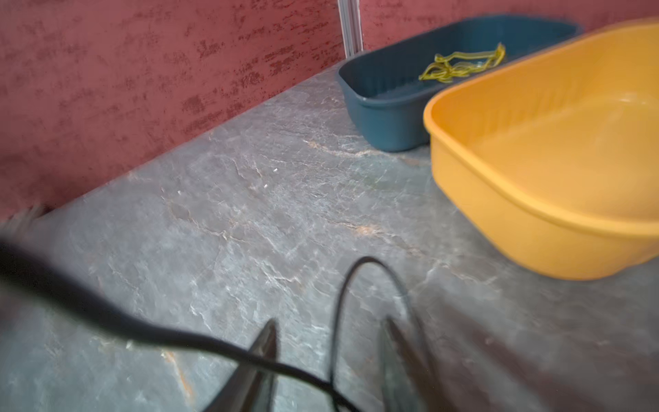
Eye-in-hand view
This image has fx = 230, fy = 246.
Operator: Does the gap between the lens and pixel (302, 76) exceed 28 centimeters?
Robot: yes
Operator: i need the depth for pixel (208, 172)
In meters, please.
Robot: 0.349
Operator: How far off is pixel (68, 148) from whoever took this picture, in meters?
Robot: 0.405
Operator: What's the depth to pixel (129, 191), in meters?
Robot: 0.368
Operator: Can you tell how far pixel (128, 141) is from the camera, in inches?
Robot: 17.7
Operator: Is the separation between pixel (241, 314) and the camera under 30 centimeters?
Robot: yes
